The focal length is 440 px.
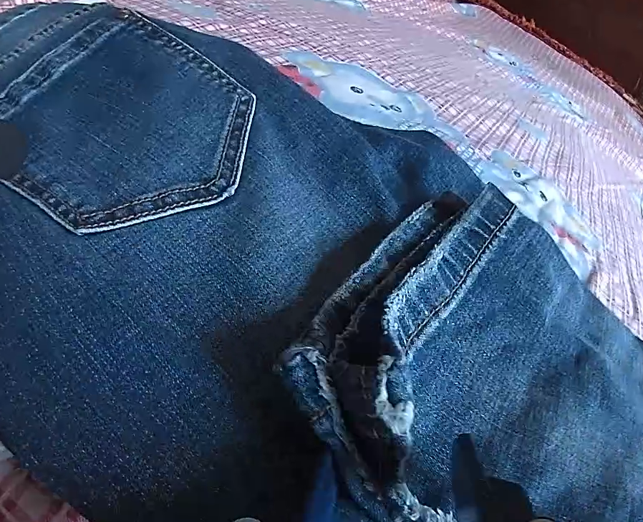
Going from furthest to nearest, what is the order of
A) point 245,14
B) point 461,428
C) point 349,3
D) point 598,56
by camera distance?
point 598,56, point 349,3, point 245,14, point 461,428

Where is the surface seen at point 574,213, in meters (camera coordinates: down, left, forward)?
(-0.050, -0.221, 0.348)

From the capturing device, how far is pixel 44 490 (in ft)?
0.294

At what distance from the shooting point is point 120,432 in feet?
0.337

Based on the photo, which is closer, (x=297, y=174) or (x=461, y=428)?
(x=461, y=428)

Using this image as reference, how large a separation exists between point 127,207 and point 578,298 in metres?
0.203

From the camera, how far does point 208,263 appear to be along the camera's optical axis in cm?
14.9

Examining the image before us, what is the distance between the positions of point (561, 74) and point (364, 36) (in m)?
0.797

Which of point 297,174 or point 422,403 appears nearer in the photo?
point 422,403

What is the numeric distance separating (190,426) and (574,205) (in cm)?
38.2

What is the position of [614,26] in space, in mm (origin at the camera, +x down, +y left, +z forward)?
(-997, -1066, 1280)

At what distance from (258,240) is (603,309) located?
0.176 meters

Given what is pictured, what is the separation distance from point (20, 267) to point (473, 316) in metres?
0.164

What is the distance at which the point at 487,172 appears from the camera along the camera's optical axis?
12.58 inches

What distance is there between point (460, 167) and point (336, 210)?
90 millimetres

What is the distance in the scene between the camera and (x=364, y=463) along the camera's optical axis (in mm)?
109

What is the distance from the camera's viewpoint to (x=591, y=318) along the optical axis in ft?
0.613

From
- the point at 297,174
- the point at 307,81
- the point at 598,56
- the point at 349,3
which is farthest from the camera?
the point at 598,56

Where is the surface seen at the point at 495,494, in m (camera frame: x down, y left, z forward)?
(0.049, -0.036, 0.079)

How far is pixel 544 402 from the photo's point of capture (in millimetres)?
144

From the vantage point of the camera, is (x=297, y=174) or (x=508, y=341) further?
(x=297, y=174)

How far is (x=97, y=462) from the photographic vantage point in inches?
3.76

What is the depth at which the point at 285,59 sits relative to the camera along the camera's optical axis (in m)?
0.338
